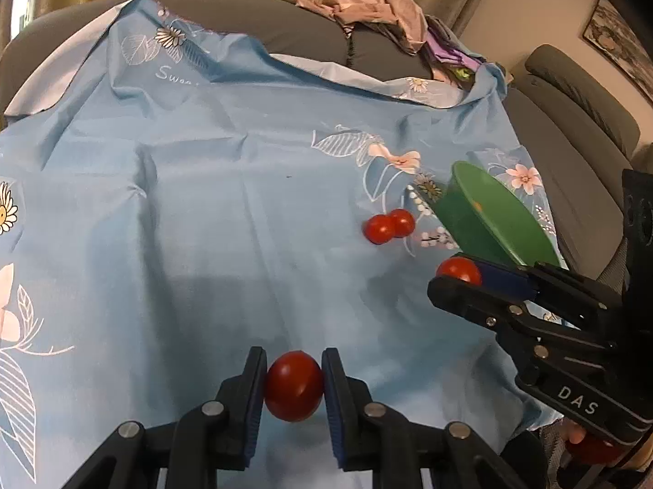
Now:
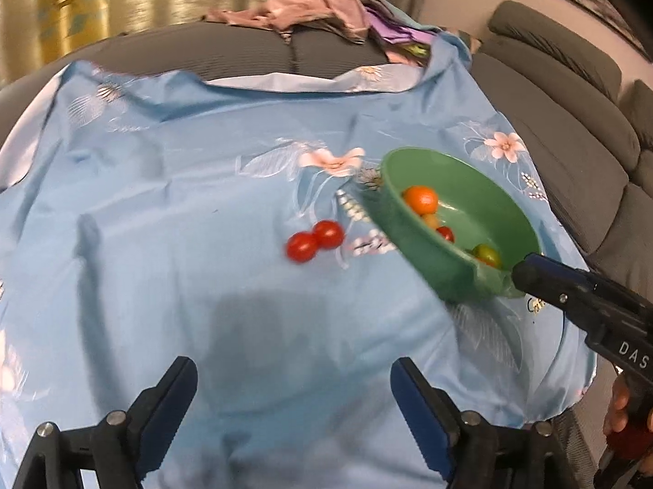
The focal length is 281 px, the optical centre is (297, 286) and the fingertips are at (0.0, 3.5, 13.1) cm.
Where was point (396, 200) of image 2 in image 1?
[470, 205]
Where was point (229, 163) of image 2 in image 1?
[303, 134]
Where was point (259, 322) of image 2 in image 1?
[340, 292]
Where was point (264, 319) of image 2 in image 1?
[345, 290]
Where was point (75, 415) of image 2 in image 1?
[117, 377]
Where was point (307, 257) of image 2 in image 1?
[384, 240]
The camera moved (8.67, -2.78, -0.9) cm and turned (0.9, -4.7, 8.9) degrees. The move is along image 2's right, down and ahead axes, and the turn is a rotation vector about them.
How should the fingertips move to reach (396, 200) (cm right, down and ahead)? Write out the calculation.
In image 1: (470, 205)
Lens distortion: too large to triangulate
Depth ~ 22.1 cm
Right of the camera ~ 8.4 cm
Down from the camera ~ -7.3 cm
Offset = (right, down, depth) - fingertips = (8.4, -7.3, 22.1) - (0.0, 3.5, 13.1) = (8.4, -10.8, 9.0) cm
Between the fingers? no
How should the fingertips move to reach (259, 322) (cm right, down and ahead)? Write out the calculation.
In image 1: (340, 292)
Lens distortion: small
With the camera's turn undone = (340, 292) rotated by (-0.9, 4.7, -8.9) degrees = (365, 288)
Shift in x = 365 - 259 = 106 px
Pixels from centre = 365 - 297 = 68 px
Depth = (focal length * move right - pixels from centre * move ahead) / shift = (281 * 8.67 - 68 * (-0.9)) / 106 = (2436.27 - (-61.2)) / 106 = 2497.47 / 106 = 23.6 cm
Right of the camera = (x - centre x) * depth / focal length = (259 - 297) * 23.6 / 281 = -3.2 cm
Down from the camera = (y - centre y) * depth / focal length = (322 - 286) * 23.6 / 281 = 3.0 cm
Offset = (right, down, depth) - fingertips = (-3.2, 3.0, 23.6) - (0.0, 3.5, 13.1) = (-3.2, -0.5, 10.5) cm
Between the fingers? no
